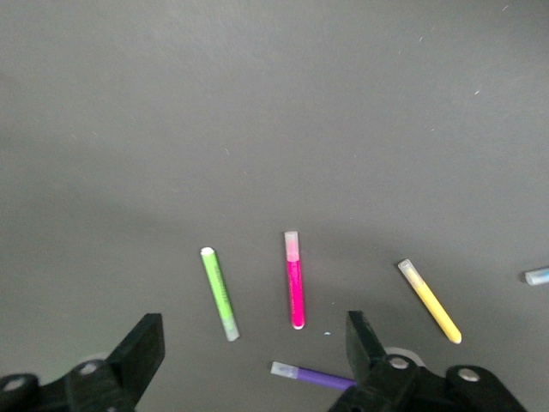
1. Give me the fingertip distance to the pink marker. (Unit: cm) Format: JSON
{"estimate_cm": 25.5}
